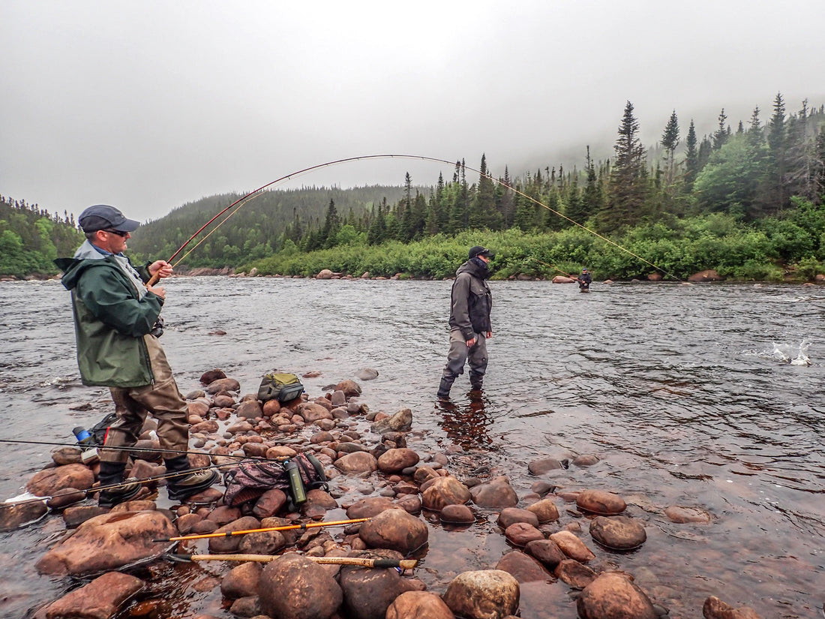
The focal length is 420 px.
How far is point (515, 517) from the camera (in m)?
3.727
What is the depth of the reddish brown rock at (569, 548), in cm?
331.1
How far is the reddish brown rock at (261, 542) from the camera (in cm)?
337.9
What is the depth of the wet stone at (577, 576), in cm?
306.1
